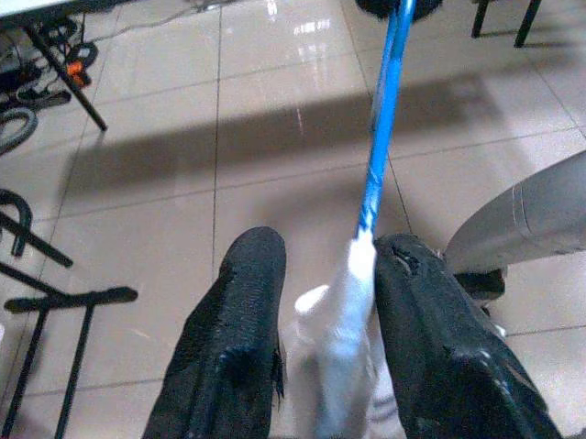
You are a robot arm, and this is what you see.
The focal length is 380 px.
Distance of the point located at [338, 366] from the lens? Answer in a sentence.
=> Its depth is about 91 mm.
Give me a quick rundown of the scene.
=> The camera looks down past two dark gripper fingers at a shiny, light tiled floor. Black metal legs and cables are on the left, and a person's leg in grey trousers with a dark shoe is on the right. The image is a bit blurry, with a broad shadow across the tiles.
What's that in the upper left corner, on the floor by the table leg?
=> It's a jumble of dark cables with a small orange-red piece among them.
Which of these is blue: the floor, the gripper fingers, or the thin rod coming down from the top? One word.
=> Rod
How far is pixel [400, 382] from where the picture was taken? Answer in a sentence.
=> It's roughly 71 mm from the lens.
